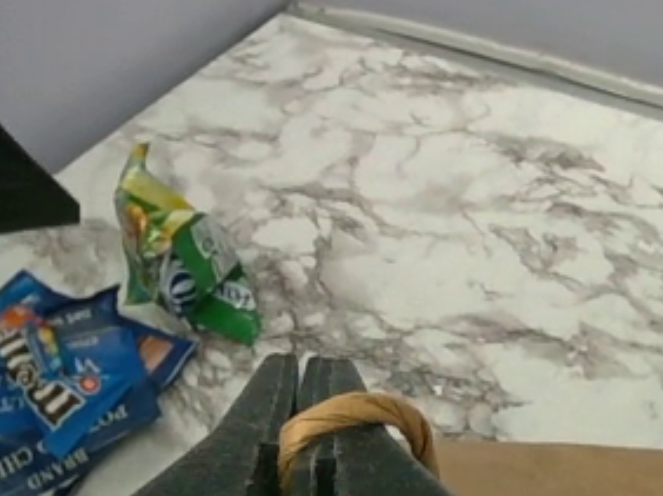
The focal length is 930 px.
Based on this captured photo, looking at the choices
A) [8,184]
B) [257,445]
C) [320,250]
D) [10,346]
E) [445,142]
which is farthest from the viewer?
[445,142]

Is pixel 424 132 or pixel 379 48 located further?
pixel 379 48

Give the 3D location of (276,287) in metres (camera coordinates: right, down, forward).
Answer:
(-0.040, 0.030, 0.682)

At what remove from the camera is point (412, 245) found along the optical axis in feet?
2.233

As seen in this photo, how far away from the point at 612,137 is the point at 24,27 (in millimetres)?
514

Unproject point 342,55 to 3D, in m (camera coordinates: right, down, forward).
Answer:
(0.010, -0.187, 0.902)

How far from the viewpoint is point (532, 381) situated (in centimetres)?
56.7

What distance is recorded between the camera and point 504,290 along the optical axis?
628 millimetres

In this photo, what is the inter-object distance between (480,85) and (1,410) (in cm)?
47.5

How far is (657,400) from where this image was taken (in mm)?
536

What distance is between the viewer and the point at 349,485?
9.0cm

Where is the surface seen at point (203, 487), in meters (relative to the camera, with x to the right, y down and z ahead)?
(-0.012, 0.023, 0.090)

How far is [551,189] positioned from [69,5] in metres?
0.466

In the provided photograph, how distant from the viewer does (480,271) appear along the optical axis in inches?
25.45

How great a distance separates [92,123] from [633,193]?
0.515m

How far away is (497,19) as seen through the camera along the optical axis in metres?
0.837

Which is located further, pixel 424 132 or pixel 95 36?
pixel 95 36

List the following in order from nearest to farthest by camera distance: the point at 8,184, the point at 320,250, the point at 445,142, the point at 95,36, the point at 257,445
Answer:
the point at 257,445, the point at 8,184, the point at 320,250, the point at 445,142, the point at 95,36

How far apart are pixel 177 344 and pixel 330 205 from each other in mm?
171

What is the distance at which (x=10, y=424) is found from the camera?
58.1 cm

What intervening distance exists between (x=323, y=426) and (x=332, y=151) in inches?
27.05

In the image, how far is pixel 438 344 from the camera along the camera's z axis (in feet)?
1.988

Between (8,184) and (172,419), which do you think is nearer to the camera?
(8,184)
